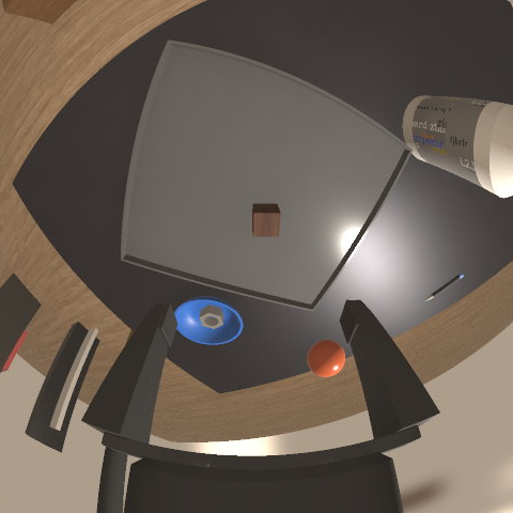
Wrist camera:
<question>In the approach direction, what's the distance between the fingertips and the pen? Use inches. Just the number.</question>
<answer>4.6</answer>
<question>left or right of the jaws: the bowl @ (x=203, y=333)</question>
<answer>left</answer>
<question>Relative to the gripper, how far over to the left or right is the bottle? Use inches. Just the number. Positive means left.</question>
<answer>-5.6</answer>
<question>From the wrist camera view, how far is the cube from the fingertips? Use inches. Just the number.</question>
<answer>3.4</answer>
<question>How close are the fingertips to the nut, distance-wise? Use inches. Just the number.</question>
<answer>6.5</answer>
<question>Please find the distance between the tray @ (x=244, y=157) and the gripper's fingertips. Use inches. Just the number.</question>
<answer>4.9</answer>
